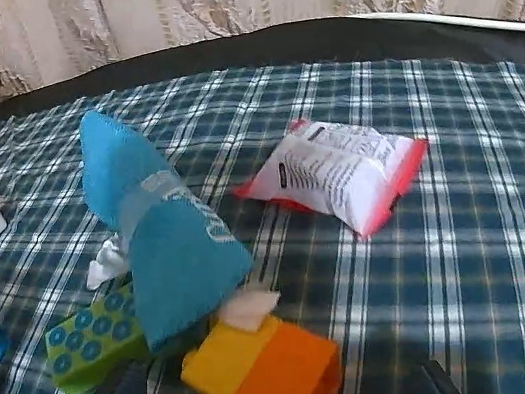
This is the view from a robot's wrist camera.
Where in the image do you see a yellow-orange block, and how far from the camera (in centimeters)? -> (268, 383), 10.9 cm
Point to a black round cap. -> I can't find the black round cap in this picture.
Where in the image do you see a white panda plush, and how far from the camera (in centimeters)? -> I don't see the white panda plush anywhere in the frame.
Give a pixel on the white-and-red snack packet, and its distance along the optical axis in centimeters. -> (336, 178), 16.5 cm
